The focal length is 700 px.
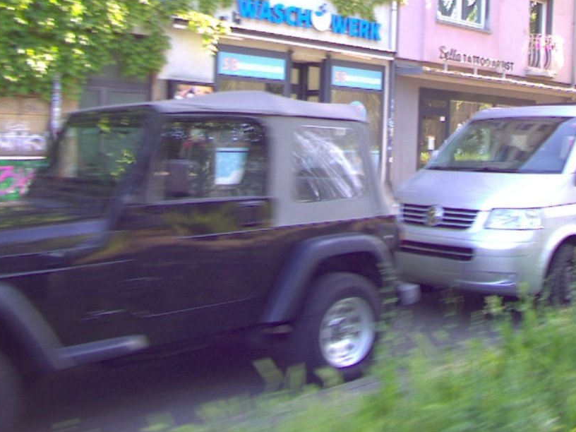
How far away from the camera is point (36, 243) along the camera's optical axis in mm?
3370

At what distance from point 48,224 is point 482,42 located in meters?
16.5

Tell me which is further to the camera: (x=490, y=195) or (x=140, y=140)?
(x=490, y=195)

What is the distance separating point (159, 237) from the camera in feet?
12.3

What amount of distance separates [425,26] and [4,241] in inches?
582

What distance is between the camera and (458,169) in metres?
6.70

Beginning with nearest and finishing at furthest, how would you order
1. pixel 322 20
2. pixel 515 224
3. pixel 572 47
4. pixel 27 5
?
pixel 515 224 < pixel 27 5 < pixel 322 20 < pixel 572 47

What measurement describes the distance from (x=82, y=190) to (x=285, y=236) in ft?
3.91

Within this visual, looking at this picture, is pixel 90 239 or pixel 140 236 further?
pixel 140 236

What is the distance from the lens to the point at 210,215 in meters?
3.93

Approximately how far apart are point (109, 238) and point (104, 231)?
0.16 feet

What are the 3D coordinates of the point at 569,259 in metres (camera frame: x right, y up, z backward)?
(2.49, -0.37, -6.14)

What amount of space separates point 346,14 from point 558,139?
7.43 meters

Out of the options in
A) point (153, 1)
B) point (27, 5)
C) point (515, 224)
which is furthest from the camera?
point (153, 1)

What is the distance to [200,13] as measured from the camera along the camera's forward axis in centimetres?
1257

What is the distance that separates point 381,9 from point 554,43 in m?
6.80

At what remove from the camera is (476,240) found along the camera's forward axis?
591cm

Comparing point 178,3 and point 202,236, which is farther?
point 178,3

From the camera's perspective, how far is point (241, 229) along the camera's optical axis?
403 centimetres

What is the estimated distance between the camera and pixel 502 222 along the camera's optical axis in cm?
605

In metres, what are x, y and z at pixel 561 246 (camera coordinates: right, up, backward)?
(2.40, -0.25, -6.07)

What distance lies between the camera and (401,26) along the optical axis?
53.0ft

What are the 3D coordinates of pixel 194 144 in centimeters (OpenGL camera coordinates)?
(-66, 50, -502)
